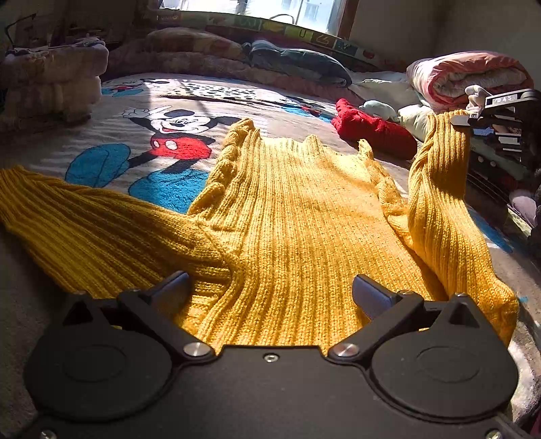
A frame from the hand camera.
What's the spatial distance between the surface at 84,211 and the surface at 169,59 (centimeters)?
123.0 cm
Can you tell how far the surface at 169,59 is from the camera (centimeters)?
101.2 cm
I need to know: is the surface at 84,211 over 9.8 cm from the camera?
yep
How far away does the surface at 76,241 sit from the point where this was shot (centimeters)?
13.0 cm
